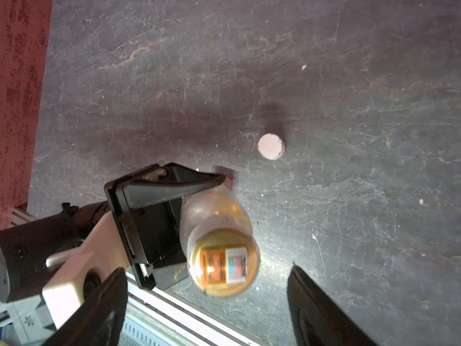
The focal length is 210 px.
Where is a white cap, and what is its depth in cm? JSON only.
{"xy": [272, 147], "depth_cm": 28.4}
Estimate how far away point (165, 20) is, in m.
0.44
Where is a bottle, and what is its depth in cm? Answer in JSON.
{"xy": [219, 247], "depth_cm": 11.2}
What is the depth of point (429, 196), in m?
0.28
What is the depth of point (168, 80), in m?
0.43
